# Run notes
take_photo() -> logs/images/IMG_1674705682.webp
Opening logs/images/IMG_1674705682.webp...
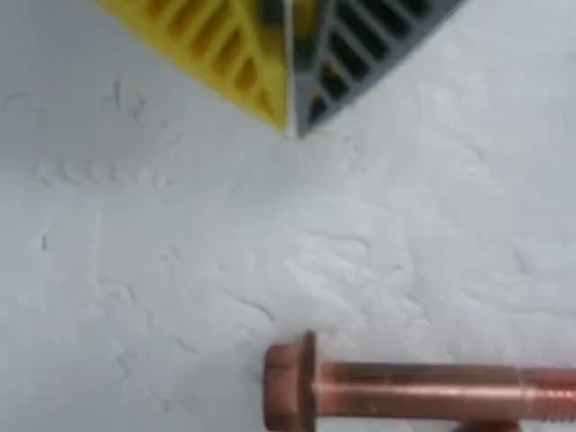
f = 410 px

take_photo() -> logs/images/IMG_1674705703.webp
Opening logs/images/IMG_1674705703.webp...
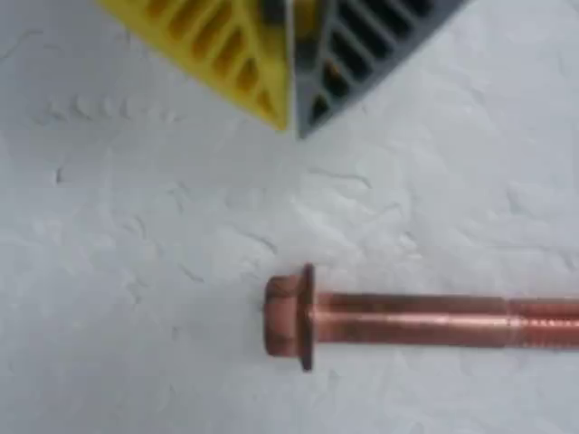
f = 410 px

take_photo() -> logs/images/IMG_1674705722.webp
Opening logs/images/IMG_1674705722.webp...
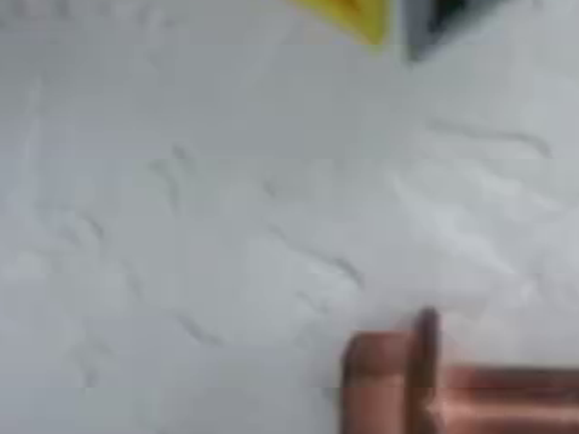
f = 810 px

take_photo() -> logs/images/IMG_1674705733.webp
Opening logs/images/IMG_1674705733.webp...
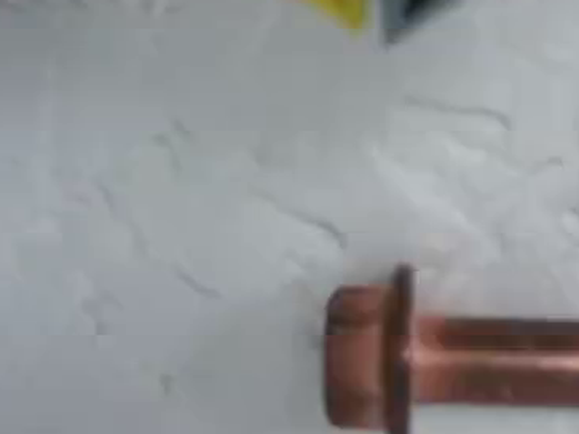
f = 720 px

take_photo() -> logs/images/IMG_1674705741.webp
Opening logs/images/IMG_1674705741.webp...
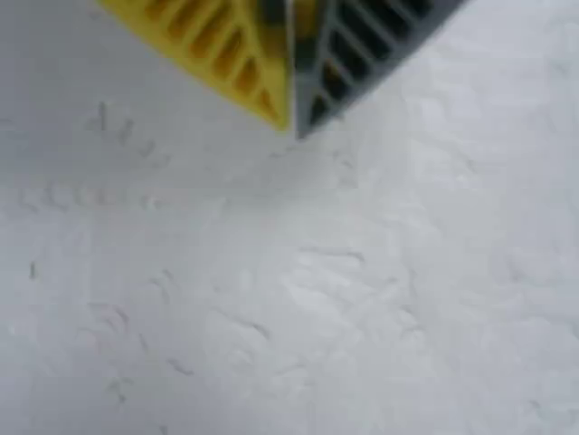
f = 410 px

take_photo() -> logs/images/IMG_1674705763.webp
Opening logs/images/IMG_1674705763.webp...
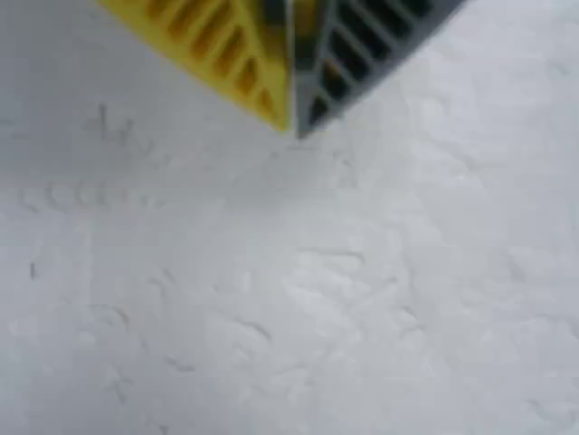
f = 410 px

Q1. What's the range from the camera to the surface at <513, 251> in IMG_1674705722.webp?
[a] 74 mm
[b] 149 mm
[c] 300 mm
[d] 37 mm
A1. b

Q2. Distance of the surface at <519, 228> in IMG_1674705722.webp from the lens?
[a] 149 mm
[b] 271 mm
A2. a

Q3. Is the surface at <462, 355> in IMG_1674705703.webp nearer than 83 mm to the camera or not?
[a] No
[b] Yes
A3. a

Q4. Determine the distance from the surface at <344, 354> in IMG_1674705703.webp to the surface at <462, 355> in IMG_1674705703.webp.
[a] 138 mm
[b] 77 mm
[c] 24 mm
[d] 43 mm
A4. d

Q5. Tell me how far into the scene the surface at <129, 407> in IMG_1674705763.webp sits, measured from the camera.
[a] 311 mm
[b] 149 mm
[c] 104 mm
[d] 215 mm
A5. b

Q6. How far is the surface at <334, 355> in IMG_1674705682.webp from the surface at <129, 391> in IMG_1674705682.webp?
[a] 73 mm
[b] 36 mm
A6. a

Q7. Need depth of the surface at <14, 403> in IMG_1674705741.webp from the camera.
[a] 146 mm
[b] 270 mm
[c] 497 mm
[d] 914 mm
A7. a

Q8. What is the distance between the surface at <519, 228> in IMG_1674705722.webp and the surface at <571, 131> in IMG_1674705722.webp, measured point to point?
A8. 21 mm

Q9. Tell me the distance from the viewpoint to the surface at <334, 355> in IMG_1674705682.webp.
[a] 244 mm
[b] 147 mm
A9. b

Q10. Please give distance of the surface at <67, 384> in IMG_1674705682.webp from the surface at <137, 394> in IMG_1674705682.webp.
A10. 25 mm

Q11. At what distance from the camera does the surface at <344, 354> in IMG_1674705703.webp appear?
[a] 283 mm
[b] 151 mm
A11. b

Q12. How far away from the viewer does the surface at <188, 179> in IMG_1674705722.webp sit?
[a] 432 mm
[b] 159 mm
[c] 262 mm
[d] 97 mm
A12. b

